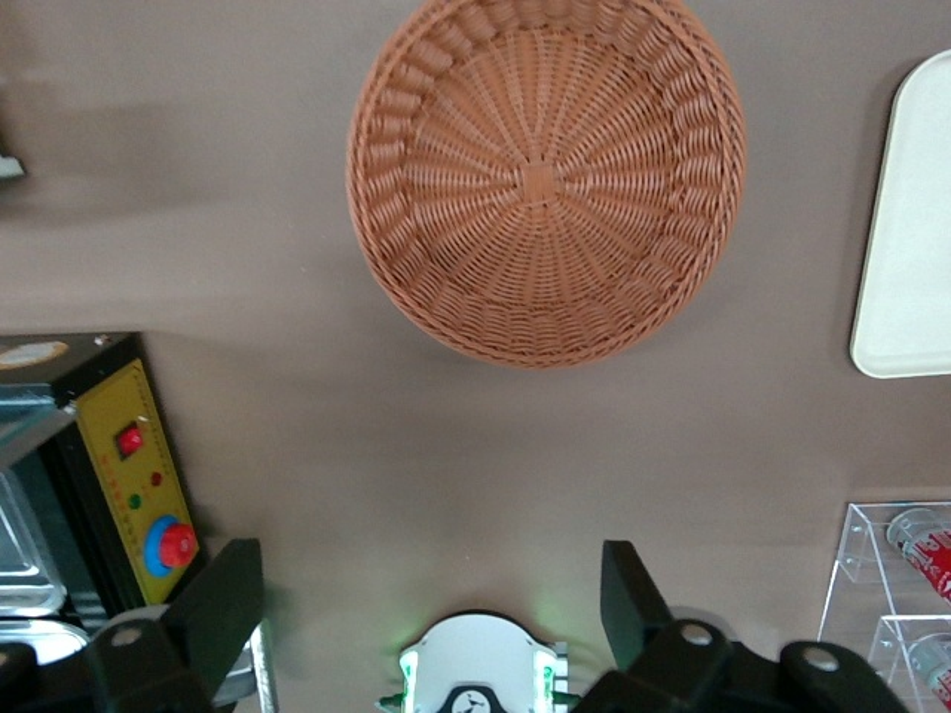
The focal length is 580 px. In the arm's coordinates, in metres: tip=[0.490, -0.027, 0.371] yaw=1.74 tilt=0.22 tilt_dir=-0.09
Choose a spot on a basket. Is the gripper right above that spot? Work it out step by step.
Basket: at (546, 159)
Where the gripper would land: (486, 269)
Error right in the picture ≈ 0.048 m
Error up in the picture ≈ 0.089 m
Picture right, in the arm's axes = (cos(yaw), sin(yaw)) = (cos(1.74), sin(1.74)) = (-0.168, 0.986)
Picture up, in the arm's axes = (-sin(yaw), cos(yaw)) = (-0.986, -0.168)
Move = error right × picture right + error up × picture up = 0.048 × (-0.168, 0.986) + 0.089 × (-0.986, -0.168) = (-0.096, 0.032) m
Goal = tip + move = (0.490, -0.027) + (-0.096, 0.032) = (0.394, 0.005) m
Distance to move = √((-0.096)² + 0.032²) = 0.101 m
Lined up (within 0.02 m)? 0.101 ≥ 0.02, so no
